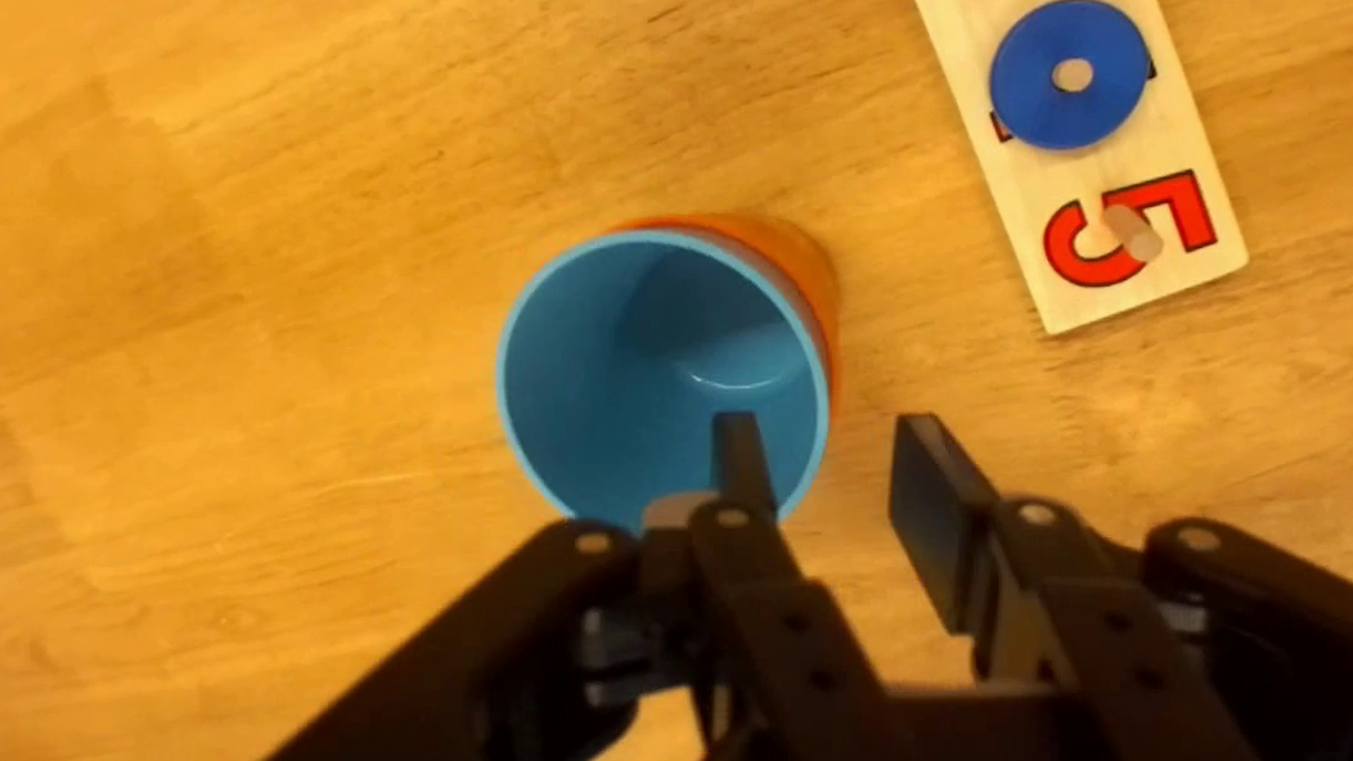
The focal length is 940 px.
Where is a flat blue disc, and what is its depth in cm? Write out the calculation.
Pixel: (1065, 115)
Endpoints: (1016, 22), (1120, 126)
Span in pixels = √((1120 − 1016)² + (126 − 22)²) = 147 px
Real span ≈ 3.8 cm
Distance = focal length × real span ÷ span in pixels = 940 × 3.8 ÷ 147 = 24.3 cm
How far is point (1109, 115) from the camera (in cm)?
24.6
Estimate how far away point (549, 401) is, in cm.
23.7
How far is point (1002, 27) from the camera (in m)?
0.255
